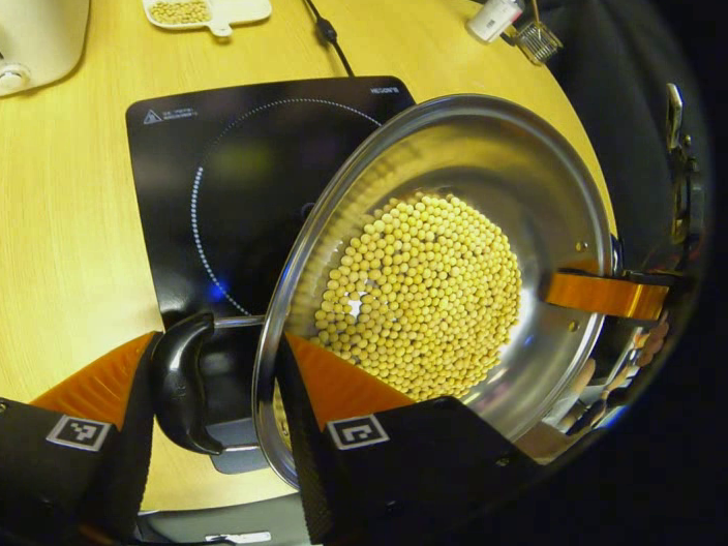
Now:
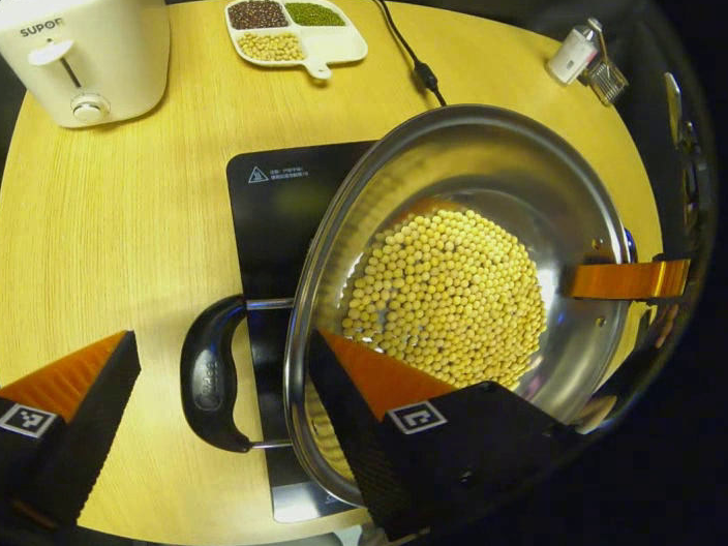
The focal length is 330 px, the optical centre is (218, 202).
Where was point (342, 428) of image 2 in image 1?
on the gripper
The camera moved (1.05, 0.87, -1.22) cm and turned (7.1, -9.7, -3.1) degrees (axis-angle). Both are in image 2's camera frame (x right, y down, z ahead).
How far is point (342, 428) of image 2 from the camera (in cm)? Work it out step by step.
In image 1: it moves with the camera, so can't triangulate
Estimated depth ≈ 8.4 cm
